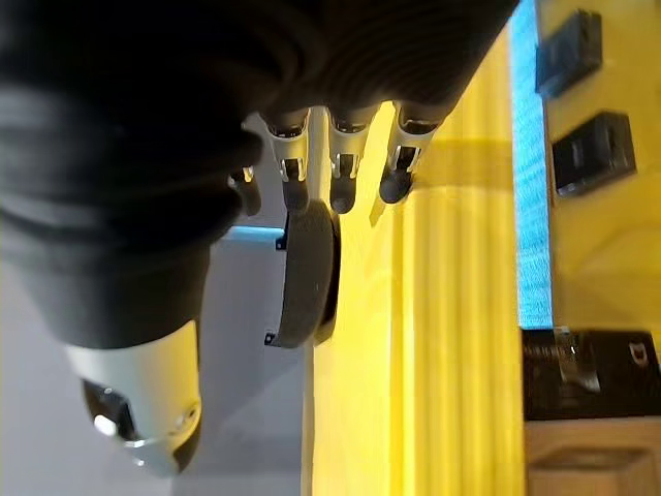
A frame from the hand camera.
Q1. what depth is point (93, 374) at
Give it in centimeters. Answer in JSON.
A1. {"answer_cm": 7.4}

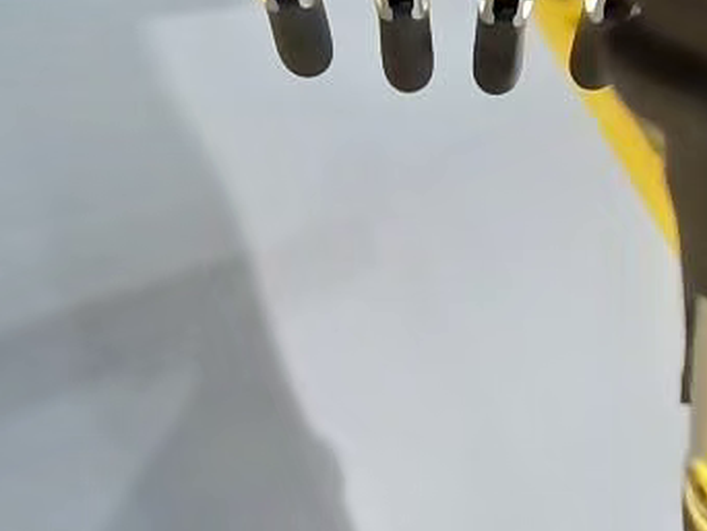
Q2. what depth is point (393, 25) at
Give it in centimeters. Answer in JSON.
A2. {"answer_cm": 16.5}

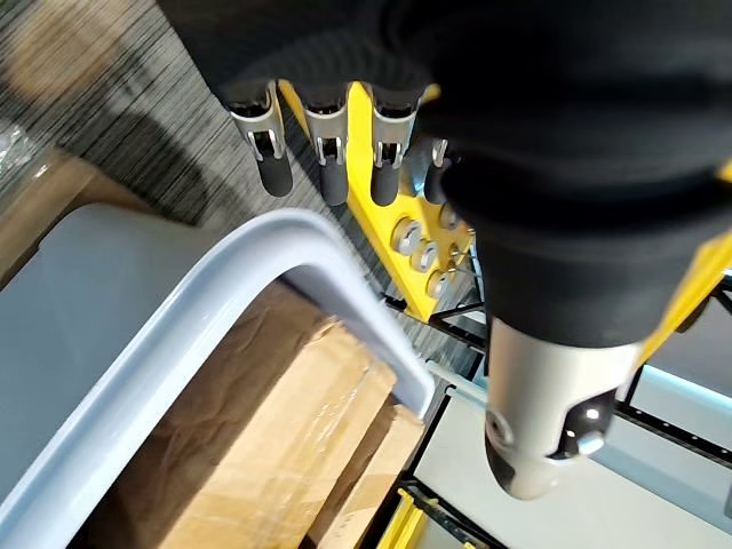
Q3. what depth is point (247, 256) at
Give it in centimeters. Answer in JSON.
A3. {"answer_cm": 17.4}

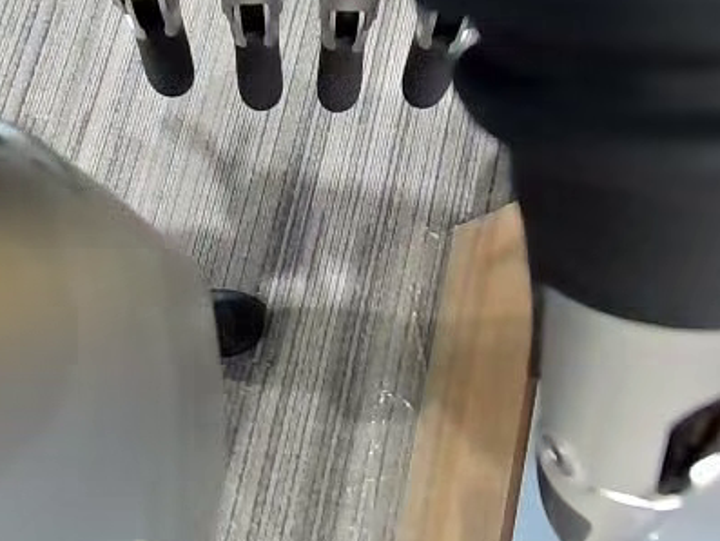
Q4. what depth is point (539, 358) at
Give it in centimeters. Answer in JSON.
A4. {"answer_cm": 9.4}

